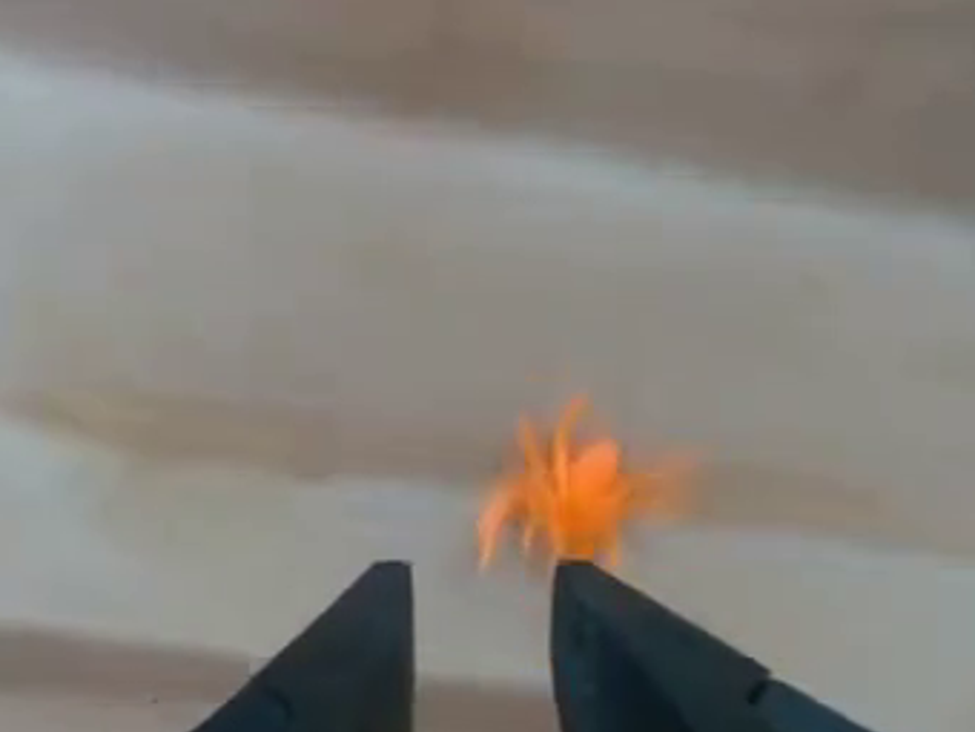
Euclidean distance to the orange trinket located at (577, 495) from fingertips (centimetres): 4.7
